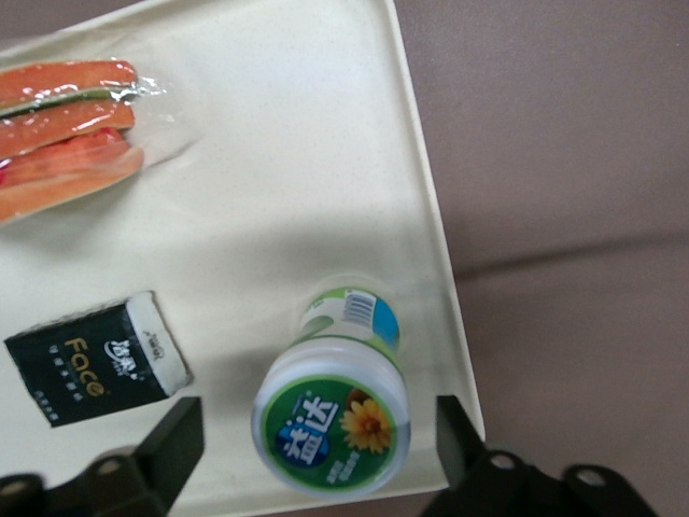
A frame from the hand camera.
**Question:** The black packet located at (97, 373): how wide? Use m. Format: JSON
**Answer:** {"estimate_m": 0.052}

**Question:** Depth estimate for the black packet located at (97, 373), please. Use m. Format: JSON
**Answer:** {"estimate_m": 0.204}

**Question:** From the sandwich located at (67, 135), how far is the tray located at (303, 217)? Use m. Format: JSON
**Answer:** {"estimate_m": 0.102}

**Question:** From this vantage point, how far off is the tray located at (303, 217)? Use m. Format: JSON
**Answer:** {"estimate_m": 0.203}

